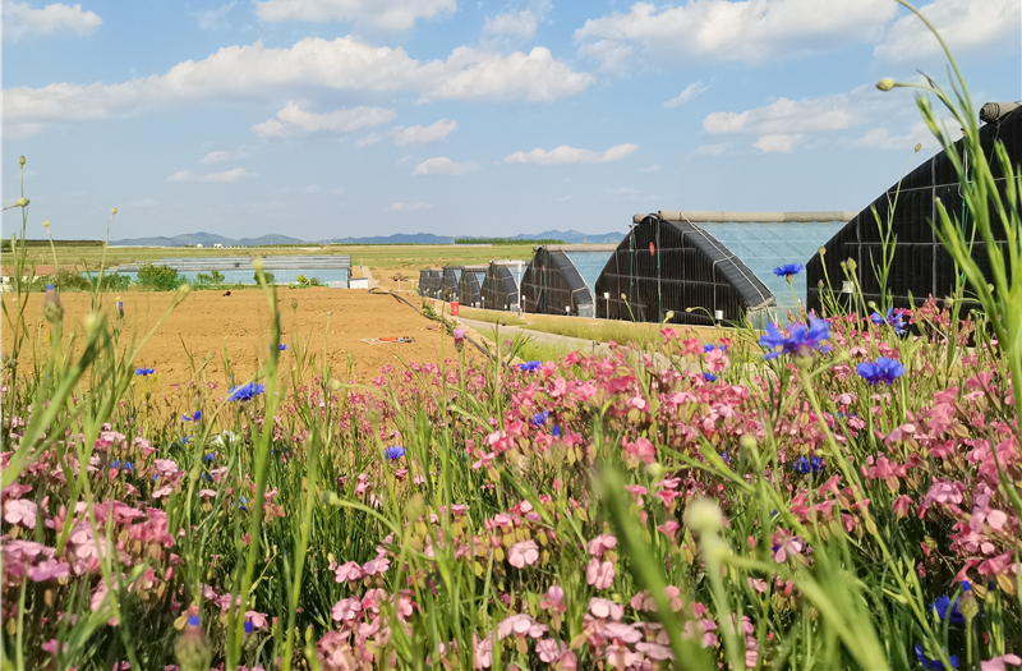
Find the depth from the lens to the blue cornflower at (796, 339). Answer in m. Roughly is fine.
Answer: 0.52 m.
